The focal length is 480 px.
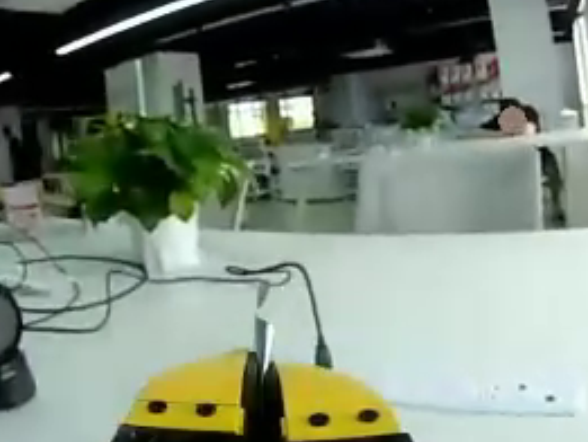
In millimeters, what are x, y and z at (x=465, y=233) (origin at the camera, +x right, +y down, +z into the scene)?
(379, 38, 1021)

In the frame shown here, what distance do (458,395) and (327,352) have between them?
138 millimetres

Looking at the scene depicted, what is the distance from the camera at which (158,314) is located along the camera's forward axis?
0.703 m

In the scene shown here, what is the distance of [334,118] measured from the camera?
502.1cm

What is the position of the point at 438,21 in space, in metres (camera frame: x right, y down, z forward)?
(1.664, -2.205, 4.911)

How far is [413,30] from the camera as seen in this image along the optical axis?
16.293 feet

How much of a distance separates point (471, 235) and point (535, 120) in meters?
3.237

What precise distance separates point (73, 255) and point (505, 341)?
978 millimetres

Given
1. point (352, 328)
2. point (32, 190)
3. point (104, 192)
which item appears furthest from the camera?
point (32, 190)

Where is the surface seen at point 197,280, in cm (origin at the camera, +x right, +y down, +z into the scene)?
(-17.5, 11.3, 86.4)

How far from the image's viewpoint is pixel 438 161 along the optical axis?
3.526 ft

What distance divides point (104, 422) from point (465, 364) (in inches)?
14.22

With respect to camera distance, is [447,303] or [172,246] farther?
[172,246]

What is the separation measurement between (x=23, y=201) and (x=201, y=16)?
403.5cm

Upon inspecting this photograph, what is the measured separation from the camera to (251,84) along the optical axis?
519.5 cm

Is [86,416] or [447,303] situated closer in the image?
[86,416]

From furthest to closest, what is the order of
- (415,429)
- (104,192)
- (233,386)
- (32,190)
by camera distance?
(32,190) > (104,192) > (415,429) > (233,386)

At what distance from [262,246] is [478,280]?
0.522 m

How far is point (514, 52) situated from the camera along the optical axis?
4617 millimetres

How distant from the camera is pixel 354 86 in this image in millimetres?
5114

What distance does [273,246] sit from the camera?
106.7cm

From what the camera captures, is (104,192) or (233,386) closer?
(233,386)

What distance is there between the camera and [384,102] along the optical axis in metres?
5.162
